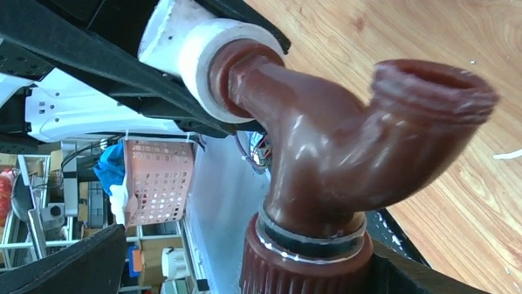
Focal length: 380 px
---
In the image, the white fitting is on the left.
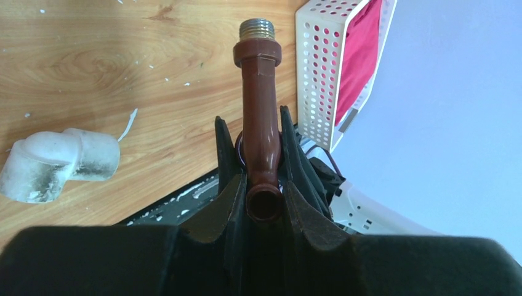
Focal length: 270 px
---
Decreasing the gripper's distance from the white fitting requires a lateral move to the left.
